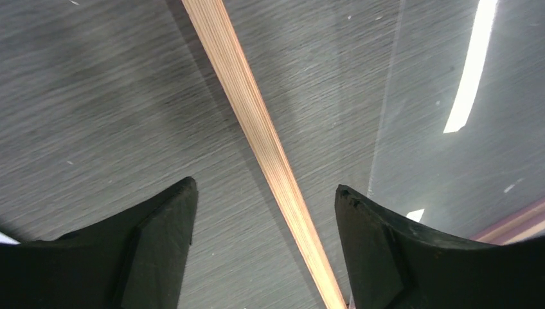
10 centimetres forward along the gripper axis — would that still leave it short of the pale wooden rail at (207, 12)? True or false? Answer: False.
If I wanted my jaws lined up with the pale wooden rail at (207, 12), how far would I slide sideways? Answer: Left: 2.9 centimetres.
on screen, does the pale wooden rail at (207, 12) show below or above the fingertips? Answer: Above.
